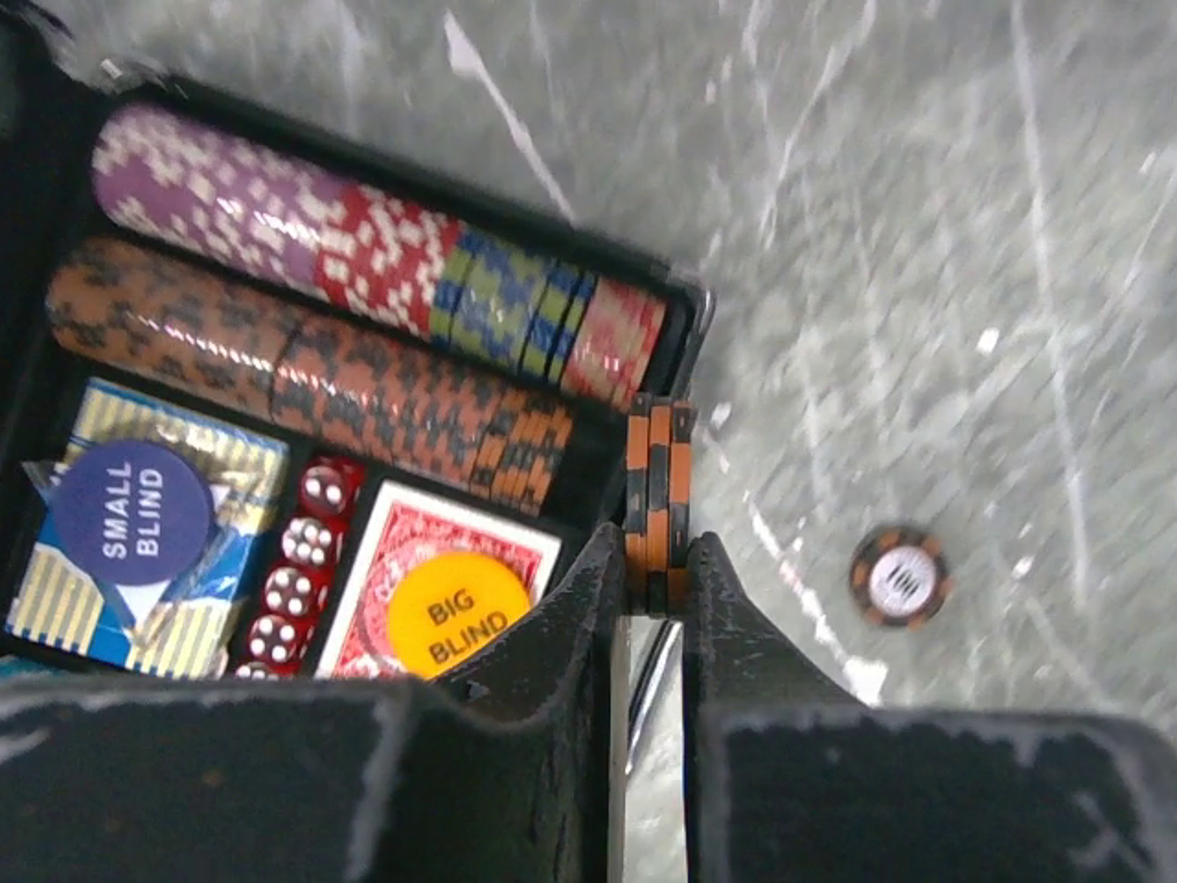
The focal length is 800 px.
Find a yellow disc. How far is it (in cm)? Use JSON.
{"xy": [460, 598], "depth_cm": 26.9}
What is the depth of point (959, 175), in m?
0.31
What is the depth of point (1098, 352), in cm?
32.4
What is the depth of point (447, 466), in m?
0.26
